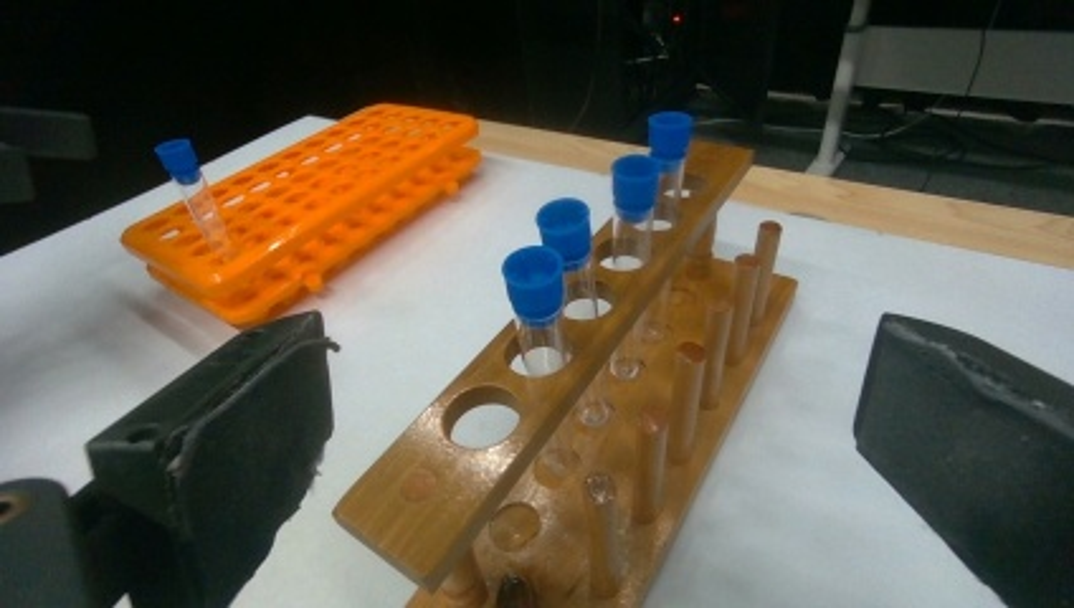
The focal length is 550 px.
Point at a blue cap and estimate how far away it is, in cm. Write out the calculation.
Pixel: (535, 262)
Endpoints: (530, 246), (537, 322)
Apparent span = √((537 − 530)² + (322 − 246)²) = 76 px
Real span ≈ 2.1 cm
Distance = focal length × real span / apparent span = 550 × 2.1 / 76 = 15.2 cm
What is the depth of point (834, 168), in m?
1.580
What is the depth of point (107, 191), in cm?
97.3
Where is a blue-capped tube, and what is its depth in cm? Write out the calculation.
Pixel: (176, 155)
Endpoints: (170, 142), (227, 255)
Apparent span = √((227 − 170)² + (255 − 142)²) = 127 px
Real span ≈ 6.8 cm
Distance = focal length × real span / apparent span = 550 × 6.8 / 127 = 29.4 cm
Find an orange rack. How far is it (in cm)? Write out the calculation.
Pixel: (310, 206)
Endpoints: (167, 288), (475, 134)
Apparent span = √((475 − 167)² + (288 − 134)²) = 344 px
Real span ≈ 24.4 cm
Distance = focal length × real span / apparent span = 550 × 24.4 / 344 = 39.0 cm
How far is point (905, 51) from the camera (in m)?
1.355
